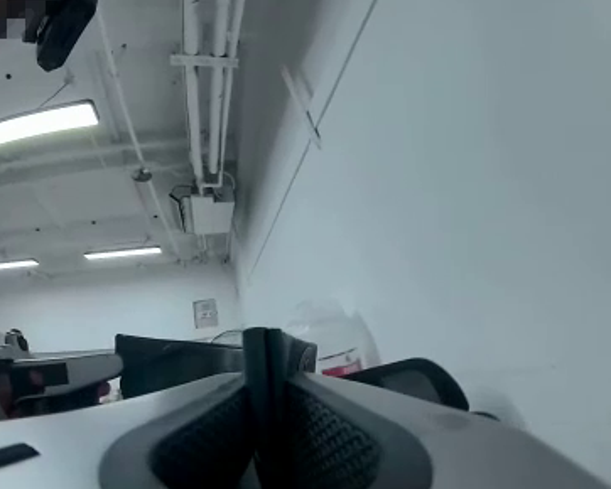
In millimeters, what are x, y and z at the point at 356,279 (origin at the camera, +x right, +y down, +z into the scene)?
(211, 140, 1031)

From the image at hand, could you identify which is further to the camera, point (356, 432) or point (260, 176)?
point (260, 176)

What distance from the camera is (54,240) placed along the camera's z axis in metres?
3.110

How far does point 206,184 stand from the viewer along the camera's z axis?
2.394 m

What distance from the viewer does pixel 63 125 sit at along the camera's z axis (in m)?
1.203

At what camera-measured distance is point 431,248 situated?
669 millimetres

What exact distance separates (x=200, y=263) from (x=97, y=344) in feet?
8.283

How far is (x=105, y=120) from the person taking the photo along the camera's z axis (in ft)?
6.626

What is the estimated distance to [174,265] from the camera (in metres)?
4.630

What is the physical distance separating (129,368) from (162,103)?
282.5cm

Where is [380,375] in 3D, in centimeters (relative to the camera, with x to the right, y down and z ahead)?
(17.9, 29.9, 54.4)

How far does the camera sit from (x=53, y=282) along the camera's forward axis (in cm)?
352.6

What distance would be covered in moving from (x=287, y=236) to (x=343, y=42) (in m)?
1.221

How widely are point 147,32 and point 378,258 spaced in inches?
95.34

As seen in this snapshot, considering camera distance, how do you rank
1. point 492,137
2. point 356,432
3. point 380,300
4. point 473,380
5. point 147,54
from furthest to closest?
point 147,54, point 380,300, point 473,380, point 492,137, point 356,432

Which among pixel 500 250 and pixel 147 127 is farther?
pixel 147 127

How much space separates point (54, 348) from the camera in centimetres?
311.1

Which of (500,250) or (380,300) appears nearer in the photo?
(500,250)

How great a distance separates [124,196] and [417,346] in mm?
3792

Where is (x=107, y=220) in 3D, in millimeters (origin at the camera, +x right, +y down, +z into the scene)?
(-3108, -418, 3297)

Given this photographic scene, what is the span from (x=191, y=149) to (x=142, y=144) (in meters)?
1.069

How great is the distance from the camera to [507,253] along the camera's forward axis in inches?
18.62

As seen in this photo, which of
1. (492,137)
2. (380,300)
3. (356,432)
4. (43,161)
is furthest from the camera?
(43,161)
